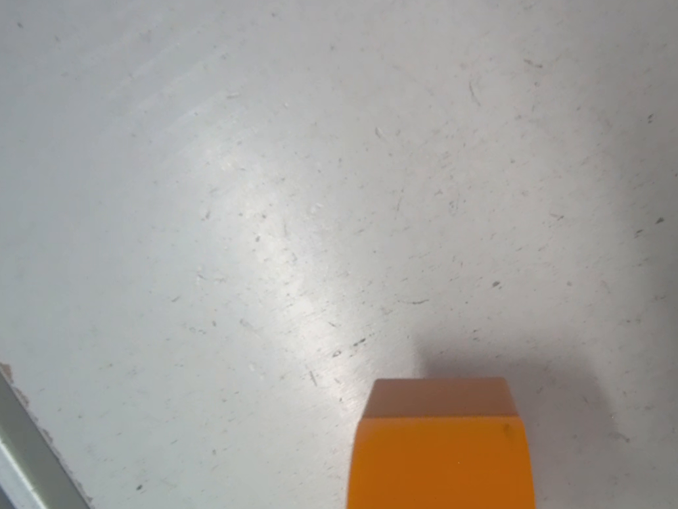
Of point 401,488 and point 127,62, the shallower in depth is point 401,488.
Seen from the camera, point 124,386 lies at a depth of 13.9 cm.
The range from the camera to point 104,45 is 12.9 cm.
